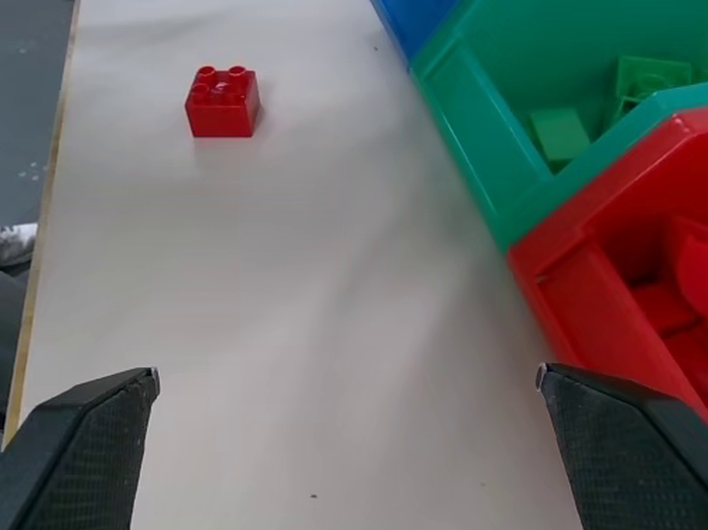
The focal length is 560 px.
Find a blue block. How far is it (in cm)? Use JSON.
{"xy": [409, 20], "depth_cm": 27.4}
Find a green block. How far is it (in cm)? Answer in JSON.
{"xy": [560, 133], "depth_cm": 22.7}
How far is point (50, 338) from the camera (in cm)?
22.2
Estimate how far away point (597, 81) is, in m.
0.273
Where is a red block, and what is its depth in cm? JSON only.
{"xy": [223, 98], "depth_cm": 27.6}
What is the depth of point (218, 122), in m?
0.282
